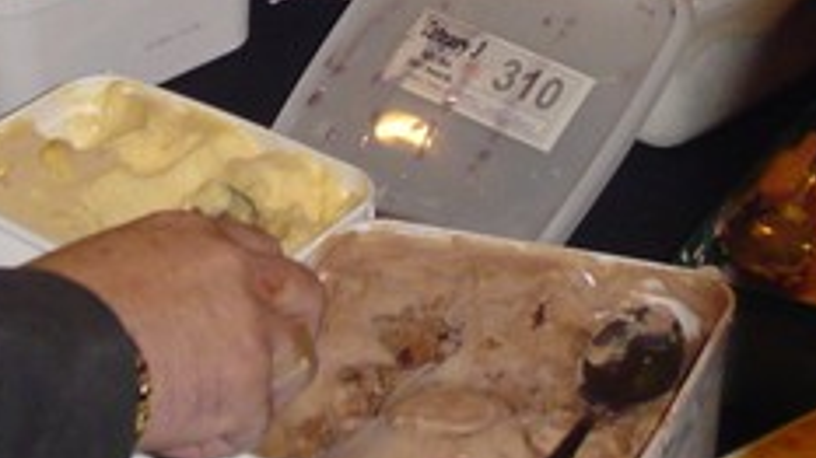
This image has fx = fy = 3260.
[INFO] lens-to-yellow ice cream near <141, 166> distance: 1.49 m
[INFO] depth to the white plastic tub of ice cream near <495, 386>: 1.37 m
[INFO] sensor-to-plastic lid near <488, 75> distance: 1.54 m
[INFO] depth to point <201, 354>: 1.29 m
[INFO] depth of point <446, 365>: 1.38 m
